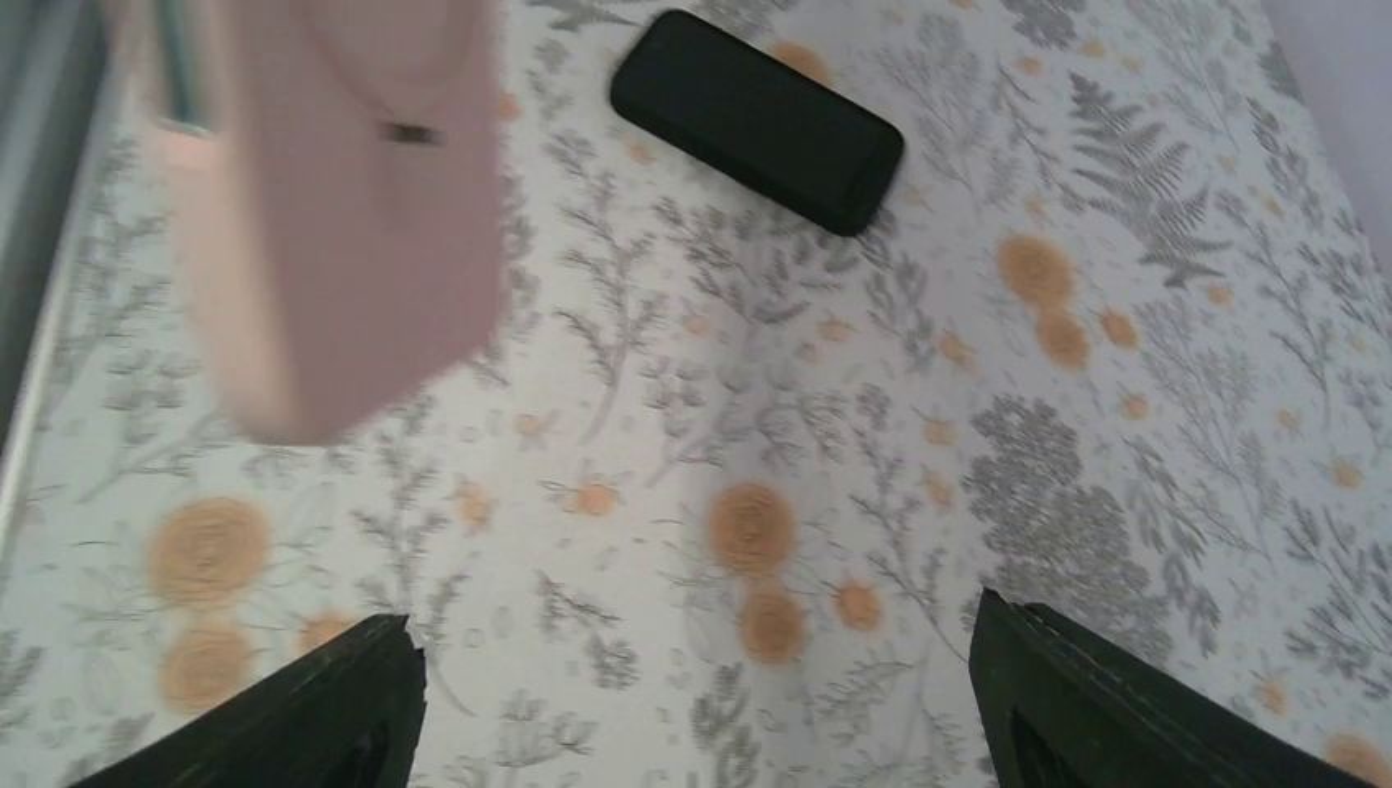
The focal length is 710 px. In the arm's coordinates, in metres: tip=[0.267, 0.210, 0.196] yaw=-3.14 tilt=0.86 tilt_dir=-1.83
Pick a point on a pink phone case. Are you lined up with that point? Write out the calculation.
Pink phone case: pixel (335, 173)
Where the gripper would land if lowered straight down: (579, 670)
Gap right in the picture ≈ -0.056 m
Gap up in the picture ≈ 0.061 m
Picture right, in the arm's axes = (cos(yaw), sin(yaw)) = (cos(-3.14), sin(-3.14)) = (-1.000, -0.002)
Picture up, in the arm's axes = (-sin(yaw), cos(yaw)) = (0.002, -1.000)
Move = gap right × picture right + gap up × picture up = -0.056 × (-1.000, -0.002) + 0.061 × (0.002, -1.000) = (0.056, -0.061) m
Target = tip + move = (0.267, 0.210) + (0.056, -0.061) = (0.323, 0.149) m
Length of the move = √(0.056² + (-0.061)²) = 0.083 m
Lined up (within 0.02 m)? 0.083 ≥ 0.02, so no
